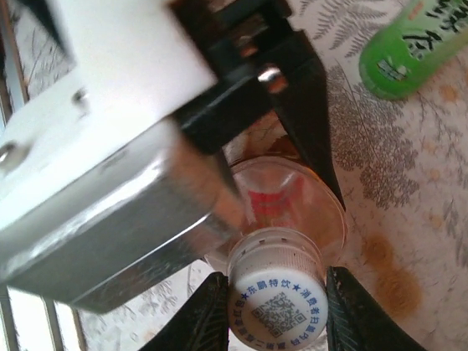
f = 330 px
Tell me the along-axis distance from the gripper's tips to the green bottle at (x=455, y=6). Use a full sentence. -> The approach depth from the fingertips to the green bottle at (x=455, y=6) is about 0.162 m.
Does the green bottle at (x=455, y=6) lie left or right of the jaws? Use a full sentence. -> Relative to the end effector, the green bottle at (x=455, y=6) falls on the right.
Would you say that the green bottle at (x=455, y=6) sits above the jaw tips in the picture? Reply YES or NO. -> YES.
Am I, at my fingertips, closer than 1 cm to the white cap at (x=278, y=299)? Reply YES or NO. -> NO
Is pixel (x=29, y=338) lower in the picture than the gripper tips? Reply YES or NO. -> YES.
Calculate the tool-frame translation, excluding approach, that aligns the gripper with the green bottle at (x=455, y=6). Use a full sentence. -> Aligning the claw with the green bottle at (x=455, y=6) in the gripper frame takes 0.116 m right and 0.076 m up.
